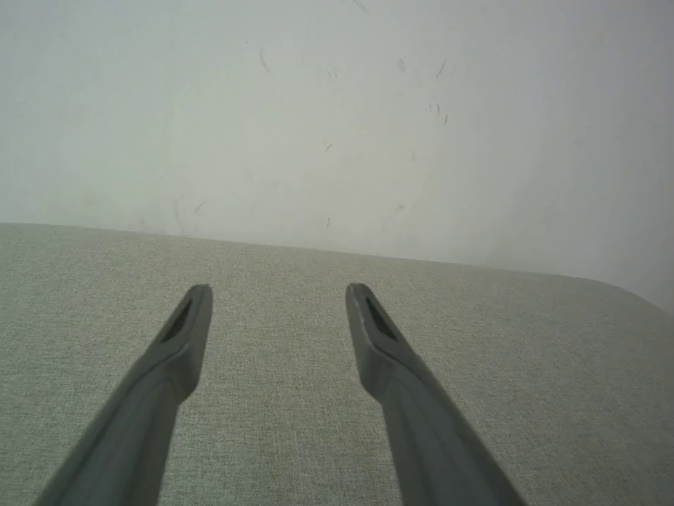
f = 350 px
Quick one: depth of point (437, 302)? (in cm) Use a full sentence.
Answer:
From the lens, point (437, 302) is about 38.1 cm away.
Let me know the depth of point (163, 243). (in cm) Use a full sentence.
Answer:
From where the picture was taken, point (163, 243) is about 40.0 cm away.
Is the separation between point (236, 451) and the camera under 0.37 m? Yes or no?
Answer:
Yes
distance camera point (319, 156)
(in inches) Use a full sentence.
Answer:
From the viewpoint of this photo, point (319, 156) is 21.8 in away.
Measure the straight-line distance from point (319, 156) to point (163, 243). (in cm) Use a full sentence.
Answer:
The vector from point (319, 156) to point (163, 243) has a length of 27.8 cm.
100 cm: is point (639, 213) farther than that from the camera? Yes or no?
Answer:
No
